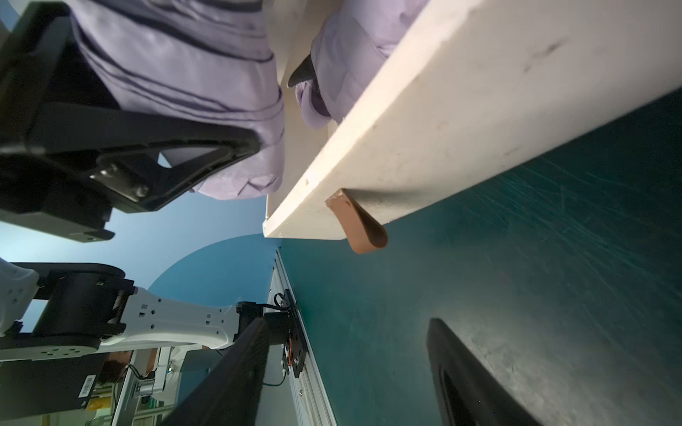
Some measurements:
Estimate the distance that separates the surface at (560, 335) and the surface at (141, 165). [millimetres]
240 millimetres

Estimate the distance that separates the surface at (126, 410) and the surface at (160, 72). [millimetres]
1159 millimetres

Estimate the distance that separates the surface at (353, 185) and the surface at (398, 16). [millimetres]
74 millimetres

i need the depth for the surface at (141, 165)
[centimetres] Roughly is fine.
12 centimetres

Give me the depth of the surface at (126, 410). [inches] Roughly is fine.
31 inches

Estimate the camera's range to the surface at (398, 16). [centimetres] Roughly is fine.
11 centimetres

